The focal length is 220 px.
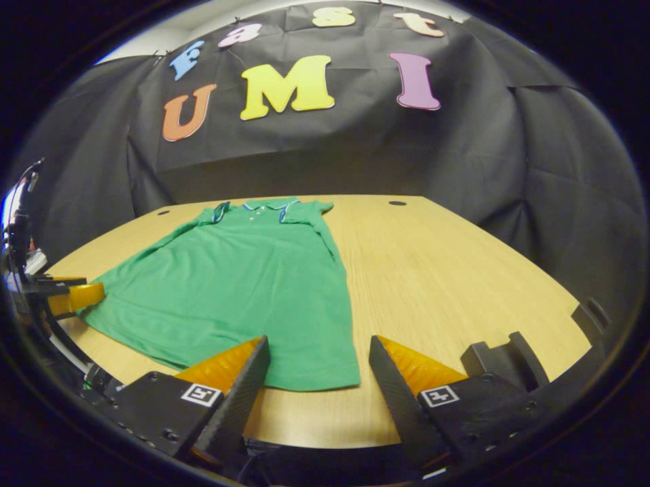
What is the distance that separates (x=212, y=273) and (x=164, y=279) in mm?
87

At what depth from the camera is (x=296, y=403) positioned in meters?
0.112

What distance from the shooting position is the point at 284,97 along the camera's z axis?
1.995ft

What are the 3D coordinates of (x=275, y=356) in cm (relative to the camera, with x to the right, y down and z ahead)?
(-4.2, 10.7, 15.5)

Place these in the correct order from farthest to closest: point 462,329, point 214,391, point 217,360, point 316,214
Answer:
point 316,214 → point 462,329 → point 217,360 → point 214,391

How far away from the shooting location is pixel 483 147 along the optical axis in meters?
0.543

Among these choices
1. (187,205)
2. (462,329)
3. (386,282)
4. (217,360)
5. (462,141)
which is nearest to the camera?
(217,360)

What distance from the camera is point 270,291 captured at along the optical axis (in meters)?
0.245

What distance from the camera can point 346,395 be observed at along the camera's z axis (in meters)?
0.119

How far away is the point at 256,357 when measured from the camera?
0.382ft

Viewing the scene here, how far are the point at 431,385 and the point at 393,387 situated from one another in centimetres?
2.4

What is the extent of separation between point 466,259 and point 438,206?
0.359 metres

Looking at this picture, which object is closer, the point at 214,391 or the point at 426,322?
the point at 214,391

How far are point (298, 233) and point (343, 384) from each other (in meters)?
0.325

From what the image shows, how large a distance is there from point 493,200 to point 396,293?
690mm

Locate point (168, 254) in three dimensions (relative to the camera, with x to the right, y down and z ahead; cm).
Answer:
(-30.1, 2.2, 33.8)

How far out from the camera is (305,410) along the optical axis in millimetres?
106

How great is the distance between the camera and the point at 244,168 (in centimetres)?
72.6

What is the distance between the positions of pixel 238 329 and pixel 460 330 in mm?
220

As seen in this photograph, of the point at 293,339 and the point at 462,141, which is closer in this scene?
the point at 293,339

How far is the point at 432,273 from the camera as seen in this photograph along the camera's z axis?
266 mm

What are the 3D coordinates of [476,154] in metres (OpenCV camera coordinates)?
(0.538, -0.364, 0.567)
